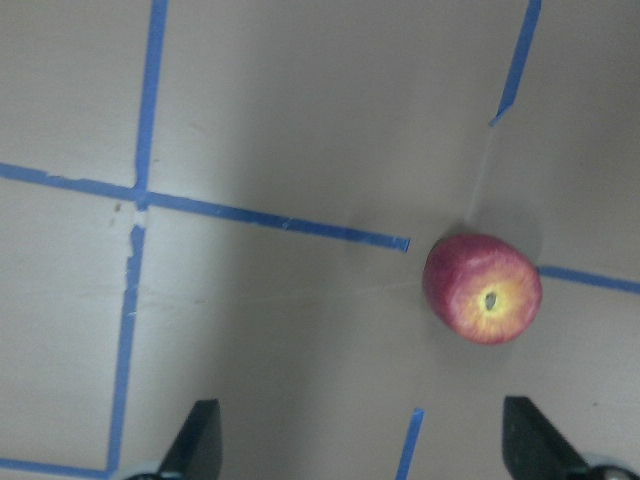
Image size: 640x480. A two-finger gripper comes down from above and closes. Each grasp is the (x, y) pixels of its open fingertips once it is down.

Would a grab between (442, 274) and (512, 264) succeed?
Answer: No

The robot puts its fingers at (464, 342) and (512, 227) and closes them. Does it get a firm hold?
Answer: Yes

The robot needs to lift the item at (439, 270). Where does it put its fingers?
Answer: [[433, 331], [521, 235]]

